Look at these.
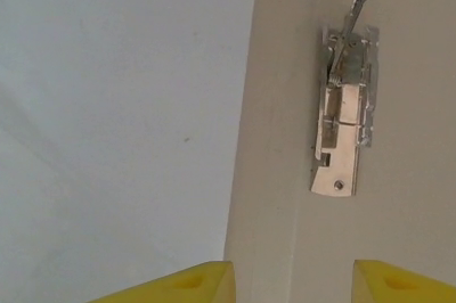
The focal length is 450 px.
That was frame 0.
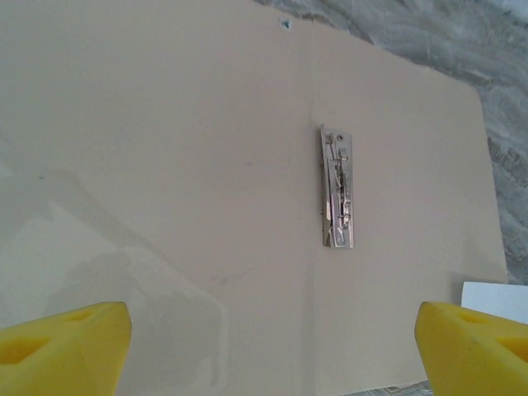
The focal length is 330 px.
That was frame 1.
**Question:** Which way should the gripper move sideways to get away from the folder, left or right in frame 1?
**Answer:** Right.

